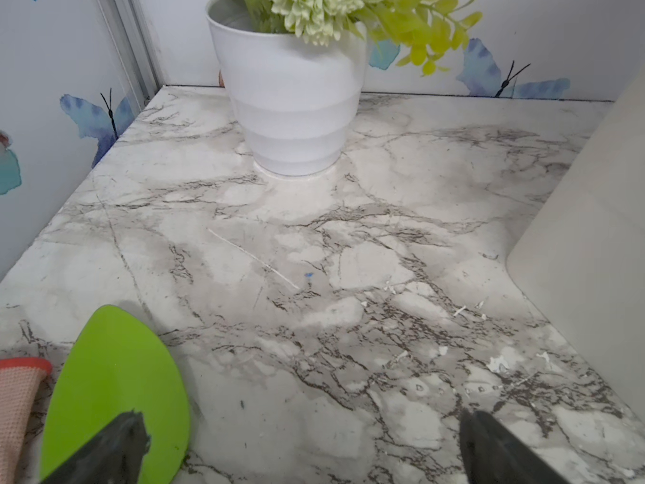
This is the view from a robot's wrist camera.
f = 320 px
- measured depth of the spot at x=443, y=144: 33 cm.
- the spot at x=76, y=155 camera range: 34 cm.
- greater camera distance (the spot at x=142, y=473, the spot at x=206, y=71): The spot at x=206, y=71.
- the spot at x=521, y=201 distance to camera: 29 cm.
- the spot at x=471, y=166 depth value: 31 cm.
